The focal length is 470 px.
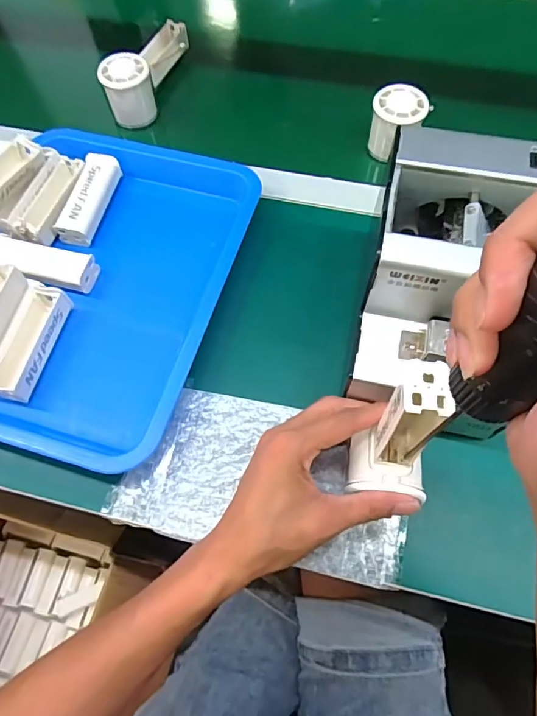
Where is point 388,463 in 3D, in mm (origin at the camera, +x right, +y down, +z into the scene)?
(83, 73, 324)

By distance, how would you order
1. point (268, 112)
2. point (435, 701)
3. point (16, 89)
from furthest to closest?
point (16, 89) > point (268, 112) > point (435, 701)

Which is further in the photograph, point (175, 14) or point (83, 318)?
point (175, 14)

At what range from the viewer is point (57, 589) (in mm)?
905

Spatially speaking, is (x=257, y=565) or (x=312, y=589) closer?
(x=257, y=565)

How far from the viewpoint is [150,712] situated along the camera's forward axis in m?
0.456

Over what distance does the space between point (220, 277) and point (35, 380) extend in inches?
7.32

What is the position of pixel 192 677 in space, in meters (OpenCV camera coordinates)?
(-0.073, 0.305, 0.447)

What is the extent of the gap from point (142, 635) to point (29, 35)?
41.39 inches

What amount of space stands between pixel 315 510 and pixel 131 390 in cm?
23.3

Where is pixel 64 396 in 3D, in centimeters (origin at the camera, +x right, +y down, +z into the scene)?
(-18.7, 3.5, 42.8)

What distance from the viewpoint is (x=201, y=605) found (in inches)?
11.90

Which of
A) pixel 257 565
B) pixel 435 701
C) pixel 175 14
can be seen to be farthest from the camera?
pixel 175 14

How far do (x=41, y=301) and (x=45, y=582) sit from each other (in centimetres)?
72.7

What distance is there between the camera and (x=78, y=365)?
0.441 m

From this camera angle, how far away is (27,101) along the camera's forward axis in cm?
91.4

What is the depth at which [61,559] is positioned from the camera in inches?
36.37

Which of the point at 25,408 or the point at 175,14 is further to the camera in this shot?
the point at 175,14

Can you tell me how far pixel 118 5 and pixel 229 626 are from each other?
3.503 ft

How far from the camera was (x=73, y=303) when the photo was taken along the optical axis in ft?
1.461

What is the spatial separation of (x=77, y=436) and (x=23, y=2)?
0.908 m

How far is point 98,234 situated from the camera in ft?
1.622

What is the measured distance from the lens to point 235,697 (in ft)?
1.431
